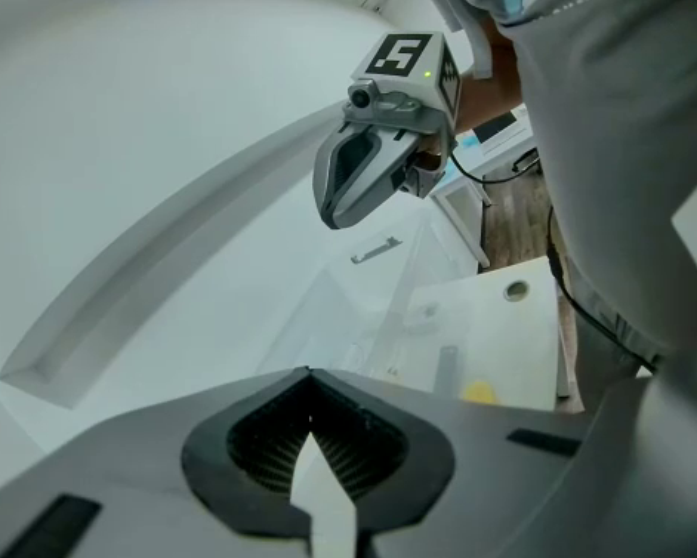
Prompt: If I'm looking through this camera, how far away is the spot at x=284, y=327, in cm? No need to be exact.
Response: Roughly 65 cm.

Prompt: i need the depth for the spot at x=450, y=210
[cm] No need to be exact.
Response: The camera is 141 cm from the spot at x=450, y=210.

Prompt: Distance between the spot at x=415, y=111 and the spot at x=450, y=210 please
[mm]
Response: Somewhere around 1433 mm.

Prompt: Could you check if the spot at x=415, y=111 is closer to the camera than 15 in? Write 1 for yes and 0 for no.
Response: 1

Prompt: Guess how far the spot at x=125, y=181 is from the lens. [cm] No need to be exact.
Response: That's 30 cm.

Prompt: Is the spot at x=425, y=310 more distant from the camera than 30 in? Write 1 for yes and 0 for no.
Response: 0

